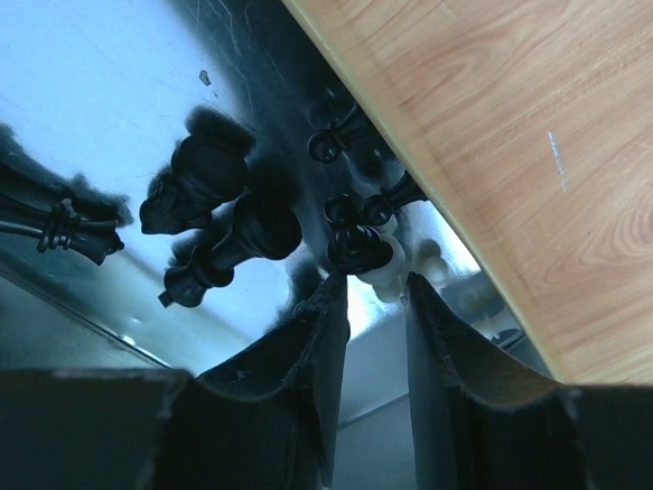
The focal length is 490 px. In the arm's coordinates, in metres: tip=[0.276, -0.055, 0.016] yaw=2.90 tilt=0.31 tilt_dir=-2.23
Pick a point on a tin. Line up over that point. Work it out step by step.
Tin: at (67, 64)
Where the gripper would land: (377, 283)
Gap right in the image: about -0.070 m
Gap up in the image: about 0.067 m
Image right, in the arm's axes = (cos(yaw), sin(yaw)) = (cos(2.90), sin(2.90)) = (-0.971, 0.239)
Image up, in the arm's axes = (-sin(yaw), cos(yaw)) = (-0.239, -0.971)
Move = gap right * image right + gap up * image up = -0.070 * (-0.971, 0.239) + 0.067 * (-0.239, -0.971) = (0.052, -0.082) m
Target = tip + move = (0.276, -0.055) + (0.052, -0.082) = (0.328, -0.137) m
Length of the move = sqrt(0.052^2 + (-0.082)^2) = 0.097 m
Lined up before the move (within 0.02 m)? 0.097 >= 0.02, so no
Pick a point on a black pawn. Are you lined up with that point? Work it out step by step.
Black pawn: at (355, 248)
Where the gripper would land: (377, 283)
Gap right in the image: about -0.006 m
Gap up in the image: about 0.018 m
Image right, in the arm's axes = (cos(yaw), sin(yaw)) = (cos(2.90), sin(2.90)) = (-0.971, 0.239)
Image up, in the arm's axes = (-sin(yaw), cos(yaw)) = (-0.239, -0.971)
Move = gap right * image right + gap up * image up = -0.006 * (-0.971, 0.239) + 0.018 * (-0.239, -0.971) = (0.002, -0.019) m
Target = tip + move = (0.276, -0.055) + (0.002, -0.019) = (0.278, -0.074) m
Length of the move = sqrt(0.002^2 + (-0.019)^2) = 0.019 m
Lined up (within 0.02 m)? 0.019 < 0.02, so yes
